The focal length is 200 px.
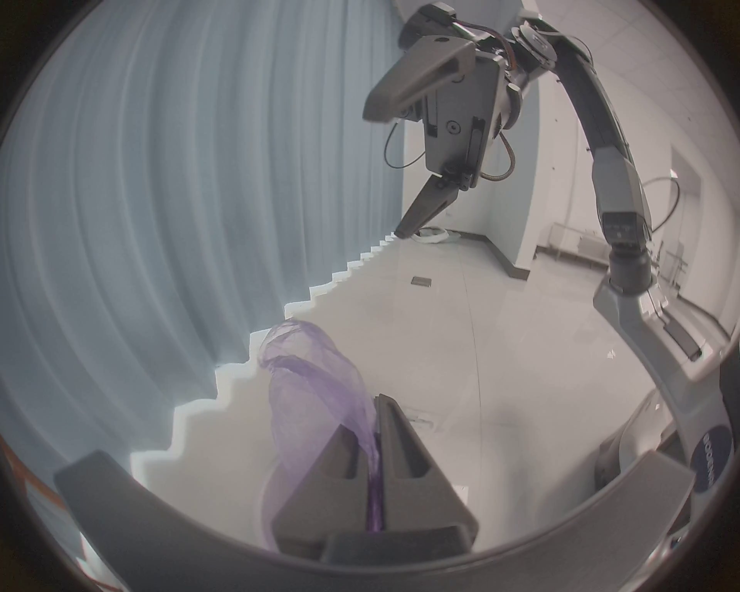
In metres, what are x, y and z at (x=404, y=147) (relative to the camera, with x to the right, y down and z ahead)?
(0.353, -1.541, 1.745)

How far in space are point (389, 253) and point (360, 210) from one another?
46.0 centimetres

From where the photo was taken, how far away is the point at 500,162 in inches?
62.09

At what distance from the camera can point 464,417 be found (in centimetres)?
44.7

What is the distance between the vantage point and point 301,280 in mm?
816

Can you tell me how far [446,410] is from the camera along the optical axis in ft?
1.53

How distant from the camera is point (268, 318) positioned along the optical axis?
2.228 feet

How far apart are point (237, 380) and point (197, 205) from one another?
505 millimetres

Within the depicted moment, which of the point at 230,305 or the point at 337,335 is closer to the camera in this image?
the point at 230,305

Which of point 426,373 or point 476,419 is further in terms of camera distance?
point 426,373

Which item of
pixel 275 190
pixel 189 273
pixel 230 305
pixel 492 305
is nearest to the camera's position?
pixel 189 273

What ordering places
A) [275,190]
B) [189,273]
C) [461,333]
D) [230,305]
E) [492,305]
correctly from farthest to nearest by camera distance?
1. [492,305]
2. [461,333]
3. [275,190]
4. [230,305]
5. [189,273]

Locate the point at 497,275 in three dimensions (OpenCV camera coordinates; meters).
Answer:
(0.913, -0.150, 1.279)

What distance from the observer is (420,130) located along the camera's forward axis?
5.521 feet

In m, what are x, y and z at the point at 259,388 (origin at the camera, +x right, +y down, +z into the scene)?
(-0.328, 0.273, 0.517)

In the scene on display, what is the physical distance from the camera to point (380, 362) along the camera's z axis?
61.2cm

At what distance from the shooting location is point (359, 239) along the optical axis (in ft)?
4.21

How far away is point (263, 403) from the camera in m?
0.48

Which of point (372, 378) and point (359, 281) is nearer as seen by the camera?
point (372, 378)

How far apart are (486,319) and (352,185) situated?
999mm

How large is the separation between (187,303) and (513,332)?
1.16 metres

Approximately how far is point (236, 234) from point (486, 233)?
95.10 inches

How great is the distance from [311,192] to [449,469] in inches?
39.96
